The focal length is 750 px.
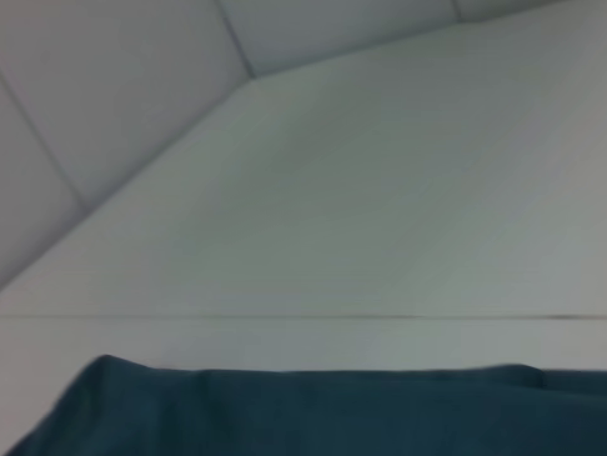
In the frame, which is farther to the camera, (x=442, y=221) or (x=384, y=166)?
(x=384, y=166)

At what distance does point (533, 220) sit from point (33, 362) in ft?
1.558

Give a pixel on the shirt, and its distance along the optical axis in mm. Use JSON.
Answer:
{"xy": [314, 455], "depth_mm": 432}

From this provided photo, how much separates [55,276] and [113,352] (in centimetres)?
27.4

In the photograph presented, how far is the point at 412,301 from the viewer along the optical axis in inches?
20.59

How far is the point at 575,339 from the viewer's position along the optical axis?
1.385ft

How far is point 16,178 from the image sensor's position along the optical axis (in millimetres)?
981

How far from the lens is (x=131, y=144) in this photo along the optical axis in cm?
111.1

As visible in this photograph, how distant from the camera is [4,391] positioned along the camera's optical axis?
27.26 inches

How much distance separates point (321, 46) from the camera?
1.156m

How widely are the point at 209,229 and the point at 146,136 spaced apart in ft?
1.232

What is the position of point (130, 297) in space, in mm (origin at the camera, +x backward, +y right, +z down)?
(-747, -170, 69)

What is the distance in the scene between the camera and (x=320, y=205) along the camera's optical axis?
73.3 centimetres

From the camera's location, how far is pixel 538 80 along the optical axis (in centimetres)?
75.6

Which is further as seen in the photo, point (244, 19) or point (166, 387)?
point (244, 19)

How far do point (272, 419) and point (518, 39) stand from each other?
58.8 centimetres

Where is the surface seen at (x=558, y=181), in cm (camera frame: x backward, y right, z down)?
(-57.5, 19.3, -3.5)

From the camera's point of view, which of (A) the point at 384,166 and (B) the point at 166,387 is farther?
(A) the point at 384,166
